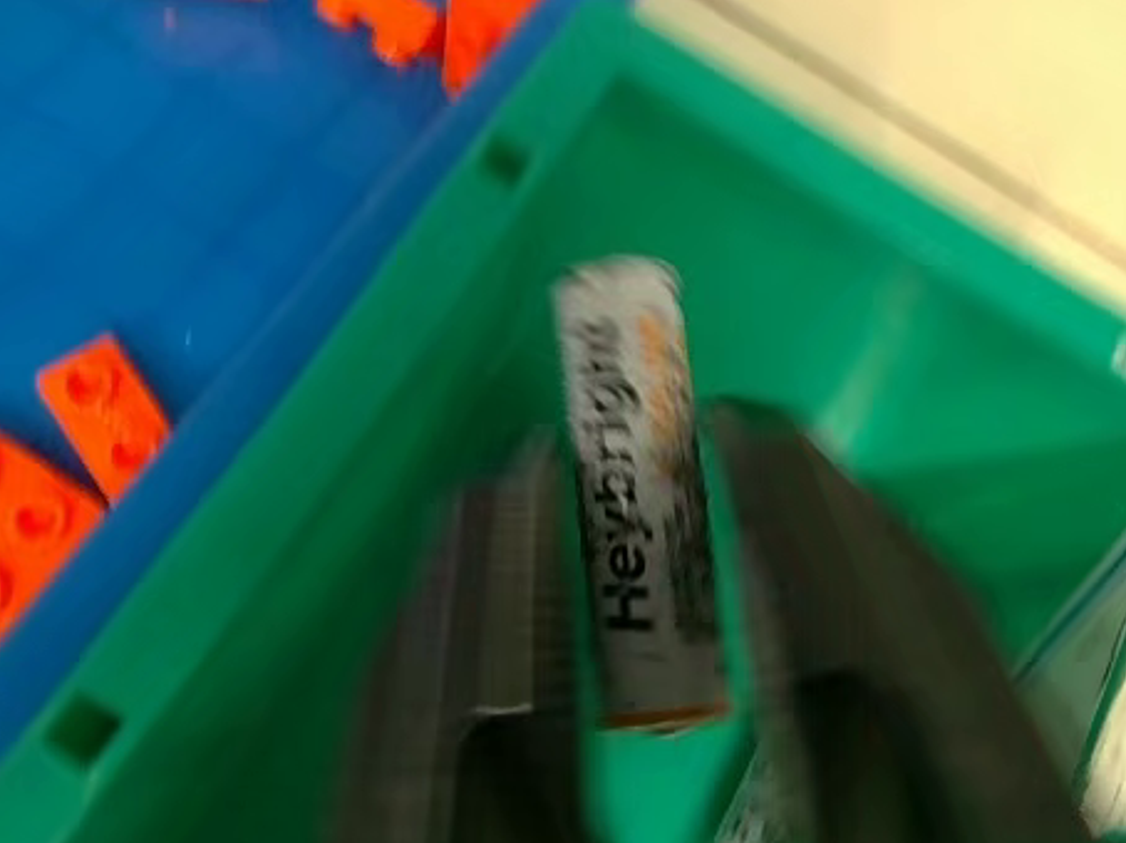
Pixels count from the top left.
teleop here, will the battery located at [633, 494] fit between the pads at 3 cm open? (yes/no)
Yes
What depth would a depth sensor at the camera report for the battery located at [633, 494]? Roughly is fine. Tell me briefly.
The distance between the lens and the battery located at [633, 494] is 10 cm.
How long is the battery located at [633, 494] at its longest point? Roughly is fine. Tell me briefly.
From one end to the other, the battery located at [633, 494] is roughly 5 cm.
